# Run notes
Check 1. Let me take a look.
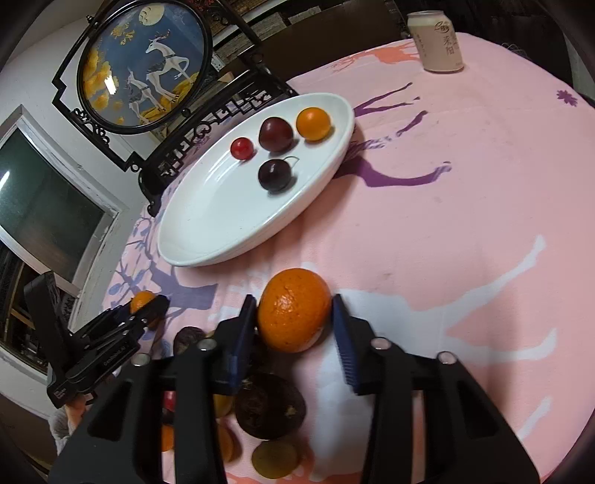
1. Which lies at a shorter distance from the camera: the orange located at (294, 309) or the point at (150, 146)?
It looks like the orange located at (294, 309) is nearer.
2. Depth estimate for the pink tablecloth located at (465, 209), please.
Looks like 10.8 cm.
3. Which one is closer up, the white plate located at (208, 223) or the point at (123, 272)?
The white plate located at (208, 223) is in front.
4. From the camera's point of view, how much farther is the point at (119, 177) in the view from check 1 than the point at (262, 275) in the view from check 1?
That's about 85.5 cm.
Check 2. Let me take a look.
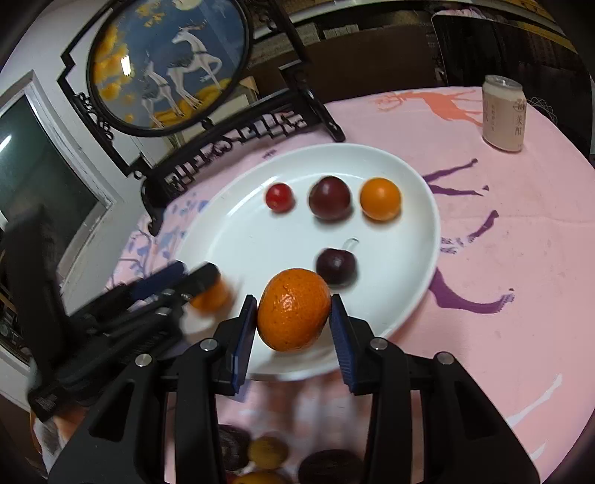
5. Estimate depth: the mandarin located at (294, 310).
It's roughly 10.6 cm from the lens.
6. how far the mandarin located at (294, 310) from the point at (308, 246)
It's about 10.5 cm.
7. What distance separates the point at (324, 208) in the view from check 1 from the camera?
Approximately 17.0 cm.
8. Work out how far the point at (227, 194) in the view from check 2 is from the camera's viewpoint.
The camera is 27.9 cm from the point at (227, 194) in the view from check 2.
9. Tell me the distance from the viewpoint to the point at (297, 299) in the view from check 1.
10.7 cm, roughly.
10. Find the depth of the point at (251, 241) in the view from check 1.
It's roughly 14.8 cm from the lens.
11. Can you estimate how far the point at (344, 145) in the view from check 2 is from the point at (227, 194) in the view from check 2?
The distance is about 15.6 cm.
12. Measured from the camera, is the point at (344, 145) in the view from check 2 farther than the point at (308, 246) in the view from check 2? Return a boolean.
true
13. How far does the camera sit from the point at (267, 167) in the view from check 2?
Roughly 28.0 cm.
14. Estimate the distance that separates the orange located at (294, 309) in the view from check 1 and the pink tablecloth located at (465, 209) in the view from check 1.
My estimate is 11.5 cm.
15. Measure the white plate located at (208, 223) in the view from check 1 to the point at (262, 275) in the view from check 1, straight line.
Estimated: 11.6 cm.
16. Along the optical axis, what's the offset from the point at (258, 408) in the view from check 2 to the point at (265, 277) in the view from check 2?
7.1 cm behind.
